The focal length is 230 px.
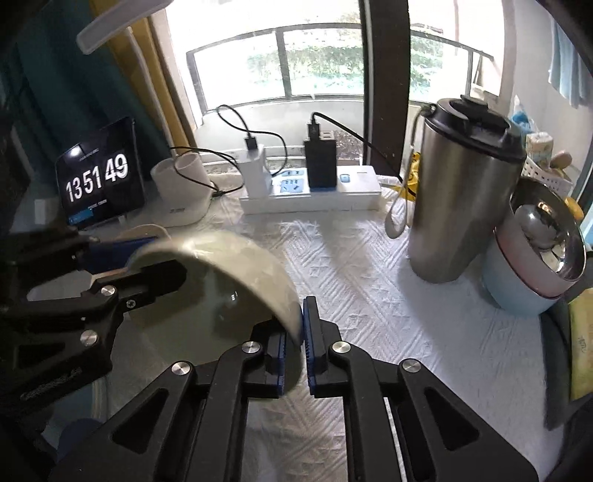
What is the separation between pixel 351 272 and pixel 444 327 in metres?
0.113

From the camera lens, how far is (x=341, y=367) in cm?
7.2

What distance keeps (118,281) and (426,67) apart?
2.025m

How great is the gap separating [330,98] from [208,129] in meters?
1.084

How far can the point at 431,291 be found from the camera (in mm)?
198

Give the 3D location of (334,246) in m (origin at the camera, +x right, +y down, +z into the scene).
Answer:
(0.047, 0.004, 0.254)

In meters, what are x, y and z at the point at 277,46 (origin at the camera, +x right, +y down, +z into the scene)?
(-0.120, -1.475, 1.241)

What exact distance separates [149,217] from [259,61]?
5.607 ft

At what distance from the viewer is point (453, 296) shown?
0.615 feet

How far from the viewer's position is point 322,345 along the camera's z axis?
0.261 feet

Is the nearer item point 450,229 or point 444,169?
point 444,169

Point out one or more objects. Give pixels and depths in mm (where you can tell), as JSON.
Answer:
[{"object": "tall steel tumbler", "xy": [459, 192], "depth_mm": 127}, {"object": "clock tablet", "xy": [100, 177]}, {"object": "white power strip", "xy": [311, 197], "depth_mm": 281}, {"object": "pale grey-green bowl", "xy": [229, 252], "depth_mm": 96}]

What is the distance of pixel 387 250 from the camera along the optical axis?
240 millimetres

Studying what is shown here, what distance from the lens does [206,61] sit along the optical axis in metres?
1.346

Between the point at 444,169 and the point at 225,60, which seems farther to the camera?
the point at 225,60

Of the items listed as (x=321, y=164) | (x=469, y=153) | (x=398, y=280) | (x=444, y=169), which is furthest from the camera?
(x=321, y=164)

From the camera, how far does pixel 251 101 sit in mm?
1636

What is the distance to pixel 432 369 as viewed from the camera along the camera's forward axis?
0.483 feet
